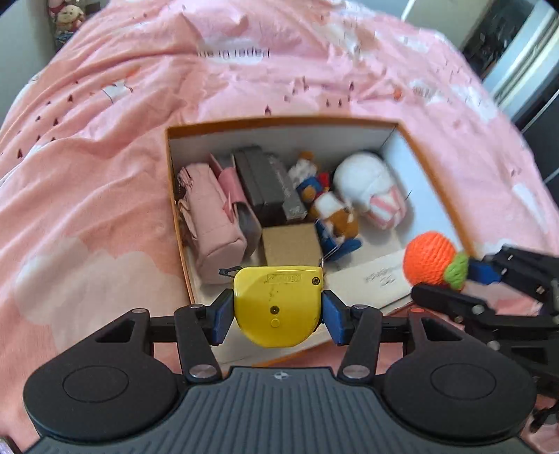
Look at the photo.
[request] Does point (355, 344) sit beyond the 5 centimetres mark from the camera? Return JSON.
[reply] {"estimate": true}
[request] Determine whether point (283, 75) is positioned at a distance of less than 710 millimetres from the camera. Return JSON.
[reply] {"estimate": true}
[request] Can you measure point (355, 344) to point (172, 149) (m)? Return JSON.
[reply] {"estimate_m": 0.231}
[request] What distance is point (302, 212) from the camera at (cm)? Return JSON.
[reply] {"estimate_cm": 23.9}
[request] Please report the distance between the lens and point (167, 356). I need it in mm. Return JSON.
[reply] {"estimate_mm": 186}
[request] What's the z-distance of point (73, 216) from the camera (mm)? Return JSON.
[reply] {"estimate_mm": 195}
